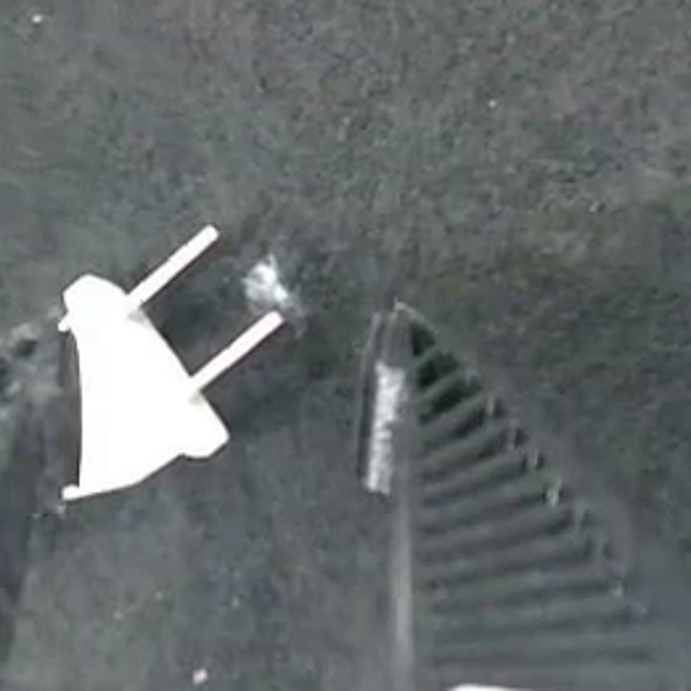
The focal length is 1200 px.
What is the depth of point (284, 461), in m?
0.146
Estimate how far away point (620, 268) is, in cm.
14.2
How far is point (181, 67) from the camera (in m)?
0.150
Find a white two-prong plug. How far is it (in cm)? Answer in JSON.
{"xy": [146, 414], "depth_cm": 14.4}
